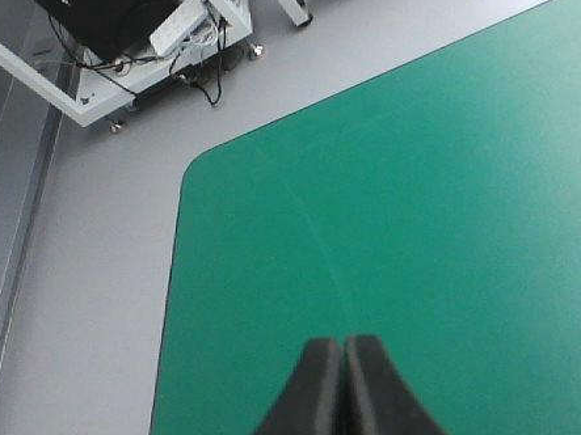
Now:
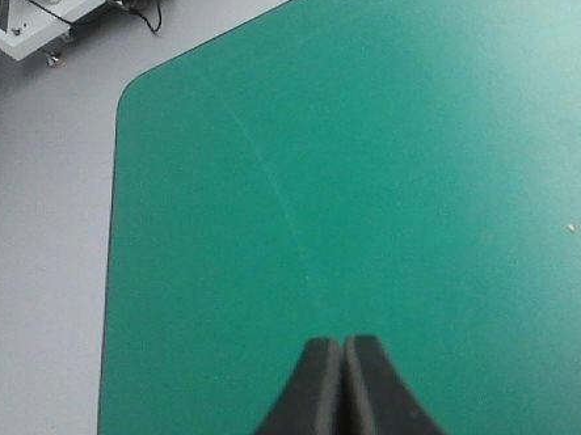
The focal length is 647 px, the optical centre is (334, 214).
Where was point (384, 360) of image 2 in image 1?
on the gripper
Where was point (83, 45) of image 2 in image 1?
[145, 114]
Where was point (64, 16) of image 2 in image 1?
[130, 87]
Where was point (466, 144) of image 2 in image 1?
[519, 232]
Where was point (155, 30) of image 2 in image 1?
[214, 103]
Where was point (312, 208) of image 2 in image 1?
[364, 287]
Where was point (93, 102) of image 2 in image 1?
[150, 169]
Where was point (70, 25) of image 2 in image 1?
[134, 96]
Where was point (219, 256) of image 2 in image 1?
[270, 328]
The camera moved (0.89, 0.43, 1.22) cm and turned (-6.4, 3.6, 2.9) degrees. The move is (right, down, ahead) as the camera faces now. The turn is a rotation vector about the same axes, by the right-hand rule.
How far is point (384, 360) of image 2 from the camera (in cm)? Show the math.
Match in image 1: it moves with the camera, so can't triangulate
Estimated depth ≈ 10.5 cm
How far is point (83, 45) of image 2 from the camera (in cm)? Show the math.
Match in image 1: (145, 114)
Lens distortion: small
Without the rotation = (145, 114) rotated by (6.4, -3.6, -2.9) degrees = (88, 47)
Disparity in x = 88 - 83 = 5 px, too small to triangulate
Estimated depth ≈ 238.6 cm
